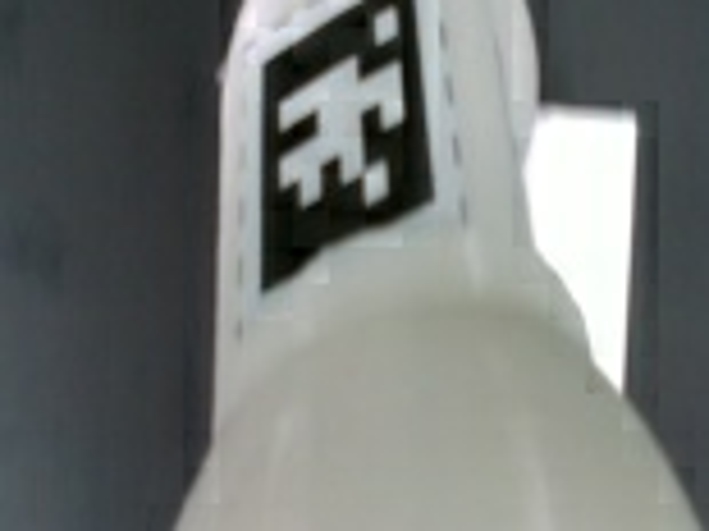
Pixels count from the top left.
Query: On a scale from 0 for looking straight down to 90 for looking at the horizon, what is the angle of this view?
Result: 9°
